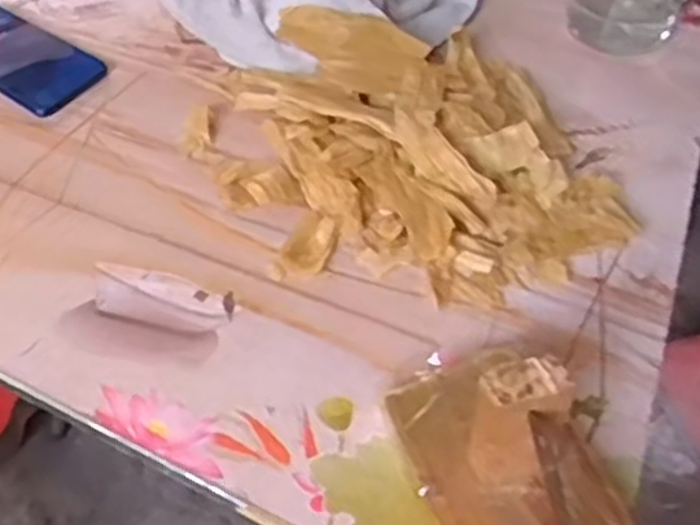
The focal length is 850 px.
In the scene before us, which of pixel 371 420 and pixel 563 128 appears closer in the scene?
pixel 371 420

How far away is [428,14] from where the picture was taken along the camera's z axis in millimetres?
676

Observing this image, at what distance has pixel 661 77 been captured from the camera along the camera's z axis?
0.667 meters

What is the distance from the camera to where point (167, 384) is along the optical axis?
48.6 centimetres

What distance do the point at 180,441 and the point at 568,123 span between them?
35.2 centimetres

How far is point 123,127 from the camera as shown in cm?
60.0

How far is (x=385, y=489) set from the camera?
463 millimetres

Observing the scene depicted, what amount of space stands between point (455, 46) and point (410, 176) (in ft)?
0.447

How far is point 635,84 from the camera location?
26.06 inches

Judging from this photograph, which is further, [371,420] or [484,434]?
[371,420]

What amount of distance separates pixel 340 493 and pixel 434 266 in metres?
0.150

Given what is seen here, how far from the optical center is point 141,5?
0.681 meters

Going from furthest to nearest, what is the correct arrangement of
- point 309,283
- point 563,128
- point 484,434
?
point 563,128 → point 309,283 → point 484,434

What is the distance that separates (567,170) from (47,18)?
1.391 ft

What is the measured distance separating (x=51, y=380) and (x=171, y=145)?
193 millimetres

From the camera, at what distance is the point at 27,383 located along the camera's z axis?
0.476 meters

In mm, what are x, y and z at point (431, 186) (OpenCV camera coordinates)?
(49, -50, 555)

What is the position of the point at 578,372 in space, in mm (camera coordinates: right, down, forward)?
(122, 58, 519)

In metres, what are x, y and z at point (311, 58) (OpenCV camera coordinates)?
(-0.028, -0.149, 0.613)

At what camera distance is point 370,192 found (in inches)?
22.15

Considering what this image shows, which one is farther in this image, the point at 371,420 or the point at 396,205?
the point at 396,205

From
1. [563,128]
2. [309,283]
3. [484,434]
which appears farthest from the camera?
[563,128]

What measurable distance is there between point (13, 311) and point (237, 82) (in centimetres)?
24.0
